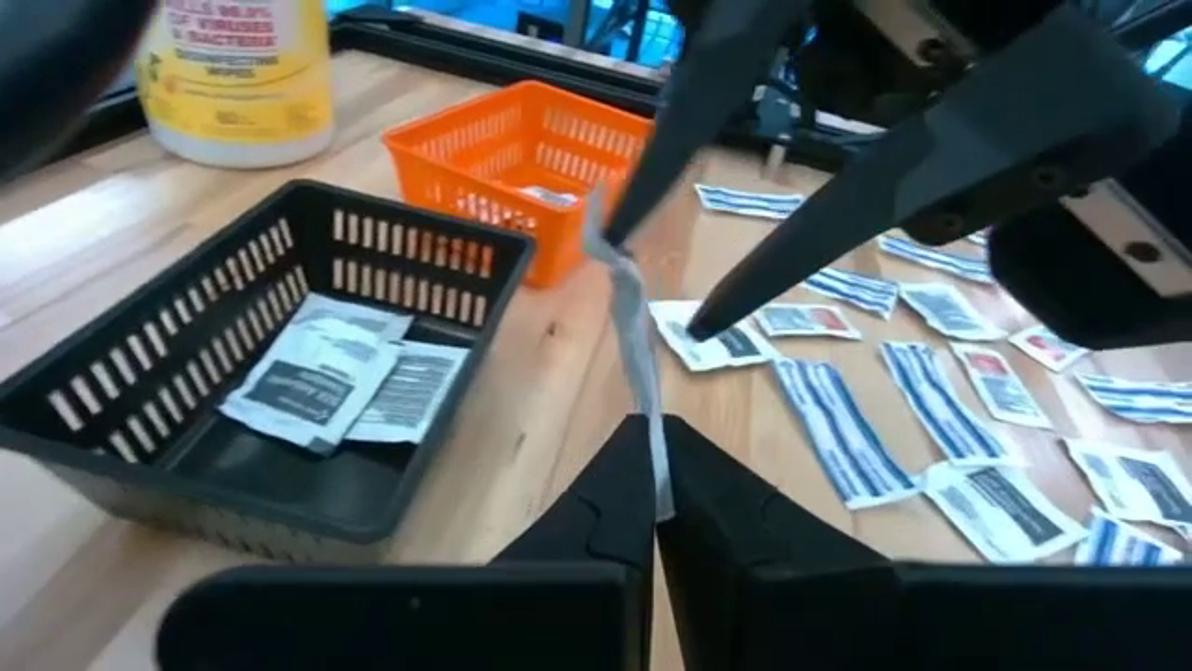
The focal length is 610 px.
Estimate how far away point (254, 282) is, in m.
0.24
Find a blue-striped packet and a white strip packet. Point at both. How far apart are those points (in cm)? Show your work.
Blue-striped packet: at (870, 481), depth ≈ 26.1 cm
White strip packet: at (991, 502), depth ≈ 26.3 cm
Gap across the image ≈ 5.6 cm
Depth gap = 26.3 - 26.1 = 0.2 cm
Distance = √(gap across the image² + depth gap²) = √(5.6² + 0.2²) = 5.6 cm
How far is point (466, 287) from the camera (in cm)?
27.2
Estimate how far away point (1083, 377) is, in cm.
35.8
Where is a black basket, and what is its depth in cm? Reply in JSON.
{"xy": [108, 412], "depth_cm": 18.5}
